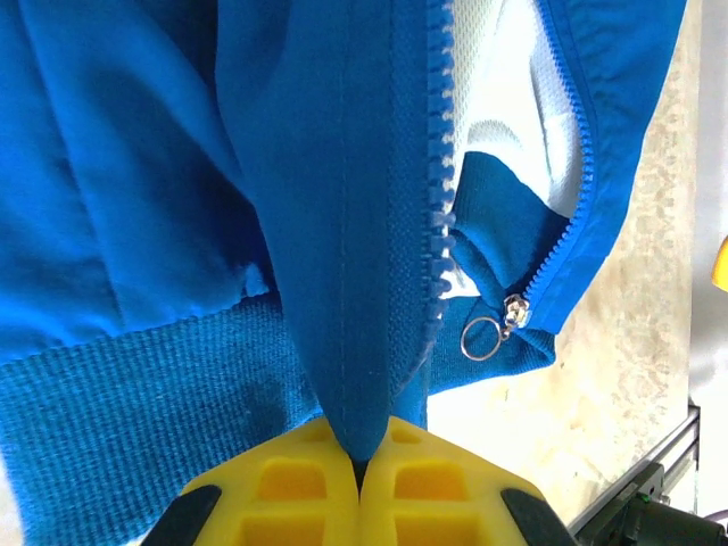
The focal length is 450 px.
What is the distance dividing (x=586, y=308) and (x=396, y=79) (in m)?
0.302

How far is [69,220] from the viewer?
86 millimetres

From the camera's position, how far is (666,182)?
46.1 centimetres

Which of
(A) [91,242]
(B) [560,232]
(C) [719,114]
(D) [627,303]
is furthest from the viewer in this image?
(C) [719,114]

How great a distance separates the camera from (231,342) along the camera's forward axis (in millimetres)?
117

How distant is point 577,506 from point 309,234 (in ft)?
1.118

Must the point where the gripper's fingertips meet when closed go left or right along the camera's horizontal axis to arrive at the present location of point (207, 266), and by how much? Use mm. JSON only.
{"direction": "left", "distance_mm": 35}

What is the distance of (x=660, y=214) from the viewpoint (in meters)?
0.450

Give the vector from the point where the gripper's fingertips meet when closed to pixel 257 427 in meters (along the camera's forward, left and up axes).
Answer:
(0.031, 0.028, -0.008)

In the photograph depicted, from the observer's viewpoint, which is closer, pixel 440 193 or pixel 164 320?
pixel 440 193

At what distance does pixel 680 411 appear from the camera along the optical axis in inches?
20.85

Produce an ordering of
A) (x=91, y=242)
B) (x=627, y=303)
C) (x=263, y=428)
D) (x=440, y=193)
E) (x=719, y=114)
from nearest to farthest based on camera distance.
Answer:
(x=440, y=193) < (x=91, y=242) < (x=263, y=428) < (x=627, y=303) < (x=719, y=114)

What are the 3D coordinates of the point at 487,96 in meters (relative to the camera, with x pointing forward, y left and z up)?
(0.182, -0.054, 0.074)

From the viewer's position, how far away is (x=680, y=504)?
53.4cm

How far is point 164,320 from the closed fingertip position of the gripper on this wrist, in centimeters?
5.1

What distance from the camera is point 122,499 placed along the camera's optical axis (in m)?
0.102

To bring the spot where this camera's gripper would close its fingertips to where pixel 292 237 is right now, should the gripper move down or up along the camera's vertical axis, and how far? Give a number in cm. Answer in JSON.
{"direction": "up", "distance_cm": 4.1}

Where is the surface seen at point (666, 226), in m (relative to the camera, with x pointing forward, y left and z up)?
(0.465, -0.325, 0.052)

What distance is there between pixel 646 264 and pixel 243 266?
0.433 m

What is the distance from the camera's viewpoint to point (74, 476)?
9.6 centimetres

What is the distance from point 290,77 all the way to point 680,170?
0.578 metres

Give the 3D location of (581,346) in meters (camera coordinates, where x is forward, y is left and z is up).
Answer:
(0.315, -0.160, -0.049)

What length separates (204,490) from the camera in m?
0.063

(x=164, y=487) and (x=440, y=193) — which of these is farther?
(x=164, y=487)

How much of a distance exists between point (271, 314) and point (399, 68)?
0.075 meters

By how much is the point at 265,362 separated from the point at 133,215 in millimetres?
53

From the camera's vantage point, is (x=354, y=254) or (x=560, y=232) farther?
(x=560, y=232)
